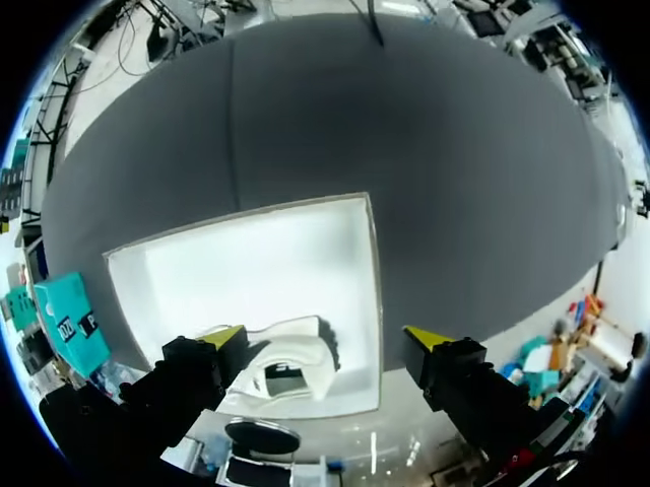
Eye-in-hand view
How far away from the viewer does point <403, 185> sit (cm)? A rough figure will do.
28 cm
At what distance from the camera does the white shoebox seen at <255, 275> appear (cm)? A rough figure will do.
30 cm
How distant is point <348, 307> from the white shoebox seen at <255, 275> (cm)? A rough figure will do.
15 cm
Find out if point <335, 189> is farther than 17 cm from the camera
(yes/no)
yes
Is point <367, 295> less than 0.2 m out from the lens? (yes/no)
no
